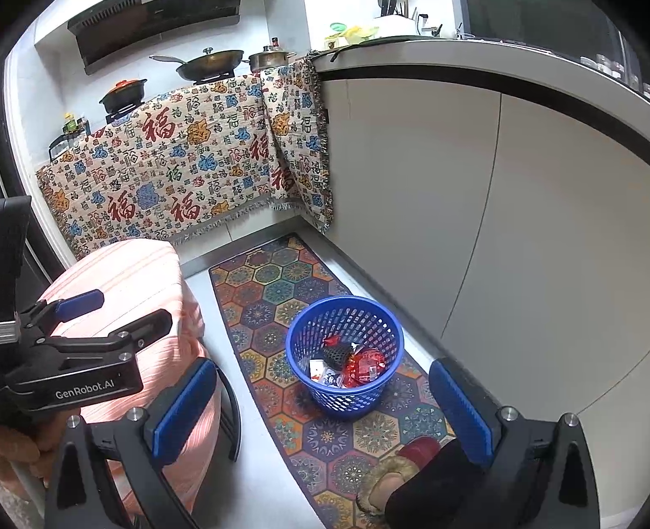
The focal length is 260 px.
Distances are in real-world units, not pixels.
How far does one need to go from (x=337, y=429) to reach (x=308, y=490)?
194mm

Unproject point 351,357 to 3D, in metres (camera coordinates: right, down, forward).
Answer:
(0.072, 0.249, 0.666)

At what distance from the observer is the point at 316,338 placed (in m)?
0.657

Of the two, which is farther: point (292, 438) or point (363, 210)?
point (363, 210)

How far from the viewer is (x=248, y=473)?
499 mm

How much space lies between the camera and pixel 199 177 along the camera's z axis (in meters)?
0.867

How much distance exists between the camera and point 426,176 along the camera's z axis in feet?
1.616

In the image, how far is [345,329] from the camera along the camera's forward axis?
2.199 ft

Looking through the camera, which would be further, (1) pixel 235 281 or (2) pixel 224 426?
(1) pixel 235 281

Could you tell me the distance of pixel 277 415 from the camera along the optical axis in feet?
2.072

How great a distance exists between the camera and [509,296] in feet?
1.305

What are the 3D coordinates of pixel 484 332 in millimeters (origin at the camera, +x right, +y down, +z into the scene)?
(358, 147, 485)

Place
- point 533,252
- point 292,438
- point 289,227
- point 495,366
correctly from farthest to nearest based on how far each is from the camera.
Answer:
point 289,227, point 292,438, point 495,366, point 533,252

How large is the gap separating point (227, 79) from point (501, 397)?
1289 mm

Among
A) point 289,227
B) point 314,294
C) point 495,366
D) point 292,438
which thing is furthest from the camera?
point 289,227

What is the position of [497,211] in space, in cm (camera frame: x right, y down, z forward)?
(29.7, -9.4, 36.9)

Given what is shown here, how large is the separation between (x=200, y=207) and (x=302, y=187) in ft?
1.368

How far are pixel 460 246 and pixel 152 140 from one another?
985 millimetres

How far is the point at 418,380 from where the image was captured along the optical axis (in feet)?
2.229

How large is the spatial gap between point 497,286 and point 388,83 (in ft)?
1.566

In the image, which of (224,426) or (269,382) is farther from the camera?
(269,382)

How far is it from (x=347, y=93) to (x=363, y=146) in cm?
15.6

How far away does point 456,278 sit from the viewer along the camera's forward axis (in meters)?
0.526
